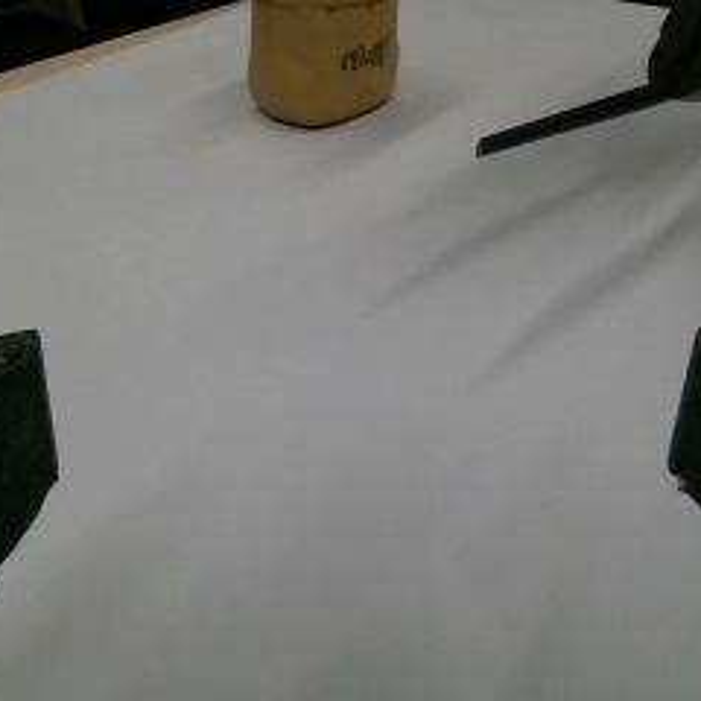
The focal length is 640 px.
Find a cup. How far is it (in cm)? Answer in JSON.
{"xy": [322, 59], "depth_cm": 31.5}
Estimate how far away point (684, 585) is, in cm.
14.7
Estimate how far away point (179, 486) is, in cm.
17.3
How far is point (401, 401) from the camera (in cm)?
19.3
